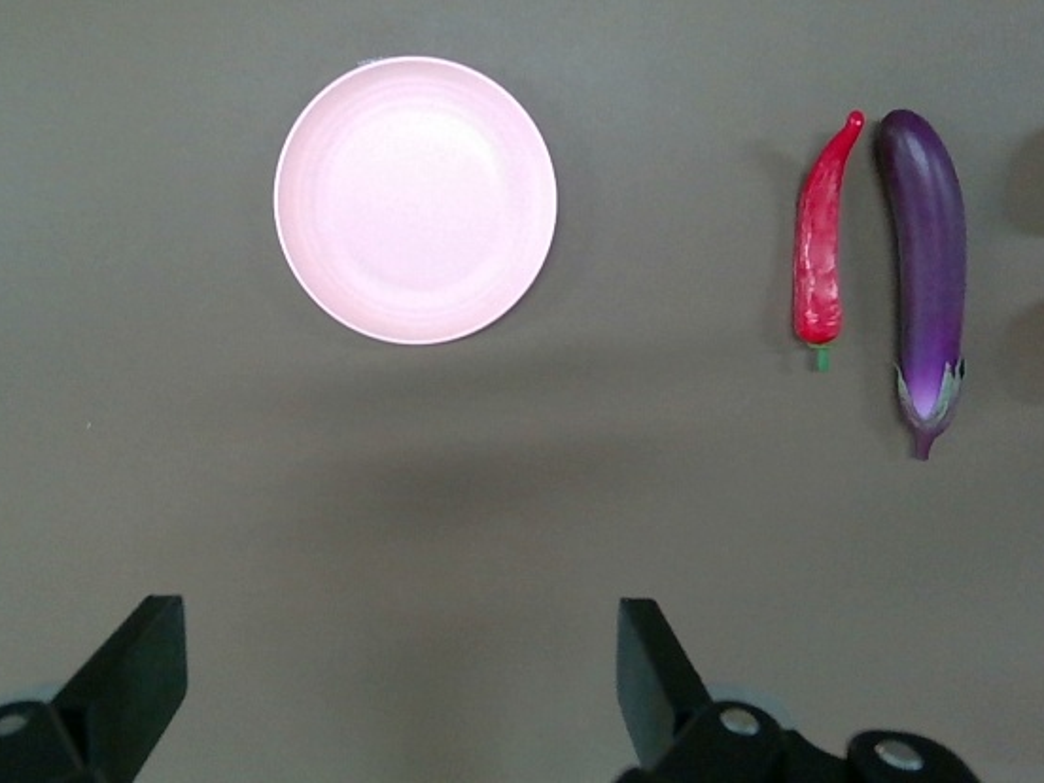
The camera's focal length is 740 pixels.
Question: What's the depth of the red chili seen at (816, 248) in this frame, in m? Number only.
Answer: 0.509

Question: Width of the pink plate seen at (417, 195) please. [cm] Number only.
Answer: 19.5

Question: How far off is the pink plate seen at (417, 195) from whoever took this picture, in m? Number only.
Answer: 0.526

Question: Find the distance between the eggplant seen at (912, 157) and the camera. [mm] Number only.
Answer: 482

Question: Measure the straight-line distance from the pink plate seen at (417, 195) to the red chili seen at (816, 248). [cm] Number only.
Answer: 28.2

